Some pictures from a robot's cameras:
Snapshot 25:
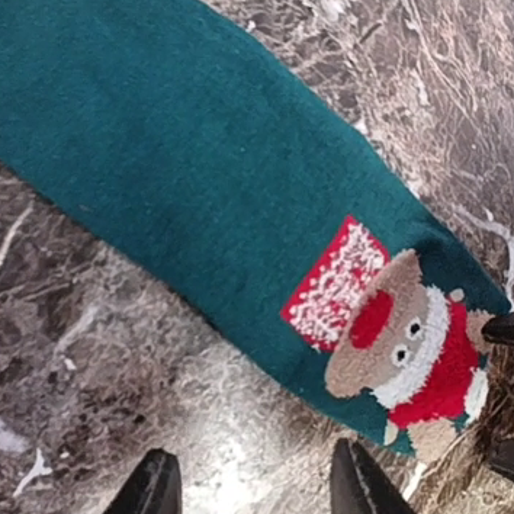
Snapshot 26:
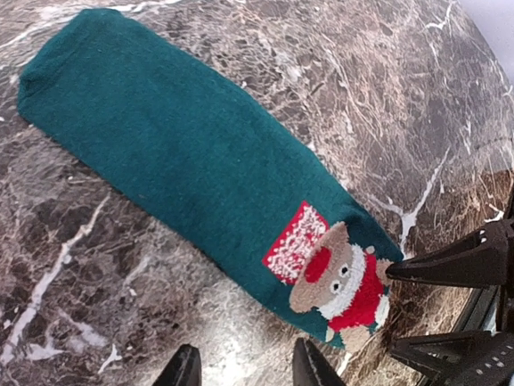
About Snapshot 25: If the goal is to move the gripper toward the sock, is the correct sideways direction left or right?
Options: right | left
left
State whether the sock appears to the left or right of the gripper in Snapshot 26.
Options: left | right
left
